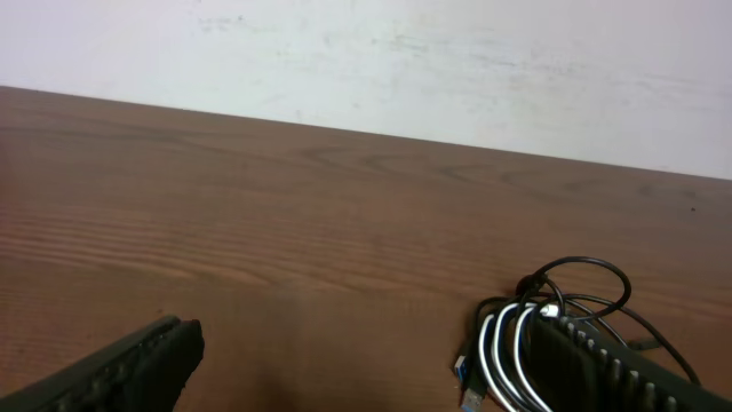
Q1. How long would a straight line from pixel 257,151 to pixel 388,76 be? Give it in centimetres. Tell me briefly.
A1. A straight line from pixel 257,151 to pixel 388,76 would be 22.2 cm long.

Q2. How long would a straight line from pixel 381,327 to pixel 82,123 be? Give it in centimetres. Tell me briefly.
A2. A straight line from pixel 381,327 to pixel 82,123 would be 50.3 cm long.

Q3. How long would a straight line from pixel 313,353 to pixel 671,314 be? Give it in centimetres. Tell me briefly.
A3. A straight line from pixel 313,353 to pixel 671,314 would be 34.5 cm long.

